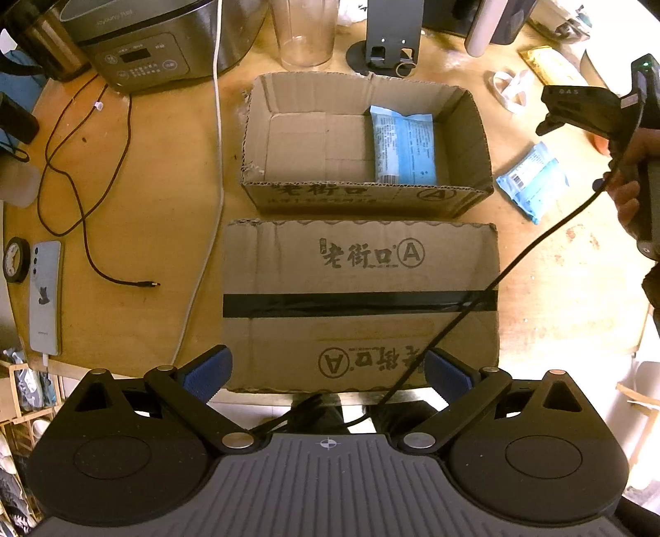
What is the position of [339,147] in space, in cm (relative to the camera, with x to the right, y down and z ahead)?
(1.3, -14.1, 31.1)

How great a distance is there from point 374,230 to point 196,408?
180 millimetres

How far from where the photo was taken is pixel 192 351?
0.289 metres

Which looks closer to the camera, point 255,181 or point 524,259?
point 255,181

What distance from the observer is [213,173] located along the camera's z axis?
1.011ft

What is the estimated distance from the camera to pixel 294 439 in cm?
6.1

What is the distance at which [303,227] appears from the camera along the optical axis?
221 millimetres

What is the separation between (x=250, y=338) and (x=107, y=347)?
0.218 m

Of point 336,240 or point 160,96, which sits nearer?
point 336,240

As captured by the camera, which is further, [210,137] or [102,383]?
[210,137]

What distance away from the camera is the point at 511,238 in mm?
314

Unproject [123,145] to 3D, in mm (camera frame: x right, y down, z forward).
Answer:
(-267, -174, 309)

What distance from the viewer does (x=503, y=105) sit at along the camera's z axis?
13.08 inches

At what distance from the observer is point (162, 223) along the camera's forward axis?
30.1 centimetres

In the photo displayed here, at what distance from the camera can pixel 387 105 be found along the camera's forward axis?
298mm

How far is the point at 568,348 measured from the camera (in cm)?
30.4

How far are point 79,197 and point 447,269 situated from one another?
0.441 meters

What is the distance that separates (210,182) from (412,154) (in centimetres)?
21.7

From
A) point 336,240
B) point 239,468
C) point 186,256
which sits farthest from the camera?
point 186,256

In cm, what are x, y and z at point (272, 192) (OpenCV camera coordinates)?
(-4.6, -7.3, 24.9)

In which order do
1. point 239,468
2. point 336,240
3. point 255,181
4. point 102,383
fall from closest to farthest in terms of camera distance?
point 239,468 < point 102,383 < point 336,240 < point 255,181

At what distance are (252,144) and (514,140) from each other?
1.108 feet

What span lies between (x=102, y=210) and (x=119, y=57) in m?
0.188
